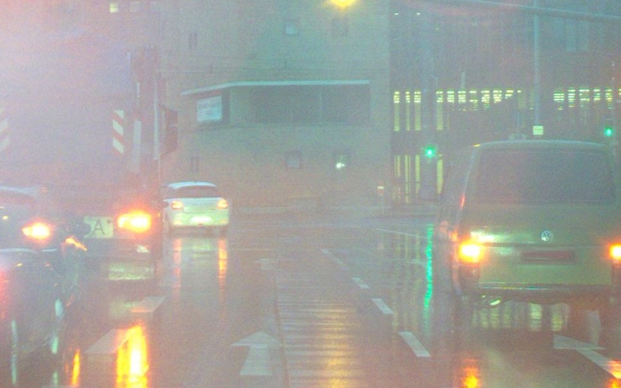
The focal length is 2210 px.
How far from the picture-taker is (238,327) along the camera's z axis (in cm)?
2942

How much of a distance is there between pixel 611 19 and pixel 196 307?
1132 inches

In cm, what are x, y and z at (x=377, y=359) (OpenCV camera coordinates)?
(65, 160, 2150)

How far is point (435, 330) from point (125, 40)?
30.3ft

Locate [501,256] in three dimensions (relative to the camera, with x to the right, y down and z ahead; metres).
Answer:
(1.85, 0.60, 21.41)

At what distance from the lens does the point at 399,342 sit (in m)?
21.6

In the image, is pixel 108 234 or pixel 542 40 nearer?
pixel 108 234

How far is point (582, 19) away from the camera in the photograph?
5624cm

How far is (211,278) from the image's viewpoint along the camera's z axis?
97.1ft

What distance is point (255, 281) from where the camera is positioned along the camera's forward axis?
29.6 meters

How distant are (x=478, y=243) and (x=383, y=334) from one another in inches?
51.0

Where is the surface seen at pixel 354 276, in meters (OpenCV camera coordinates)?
(0.43, 0.80, 21.60)

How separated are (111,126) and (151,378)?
338 cm

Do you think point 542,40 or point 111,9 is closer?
point 111,9

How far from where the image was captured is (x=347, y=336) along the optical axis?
69.9 ft

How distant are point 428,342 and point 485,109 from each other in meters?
35.4

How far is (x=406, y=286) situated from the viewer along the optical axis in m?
21.5

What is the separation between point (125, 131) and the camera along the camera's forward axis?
29544 mm

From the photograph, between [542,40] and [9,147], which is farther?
[542,40]

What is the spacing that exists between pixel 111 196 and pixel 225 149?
1.69m

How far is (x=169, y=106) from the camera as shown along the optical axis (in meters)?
29.6
